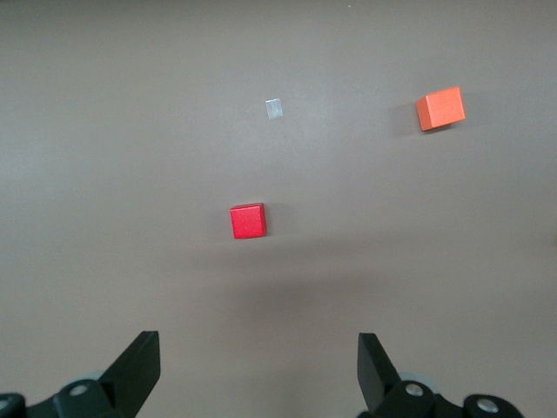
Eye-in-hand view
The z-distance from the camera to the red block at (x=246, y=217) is 21 inches.
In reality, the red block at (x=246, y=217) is 2 inches wide.
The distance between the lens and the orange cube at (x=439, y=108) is 20 inches.
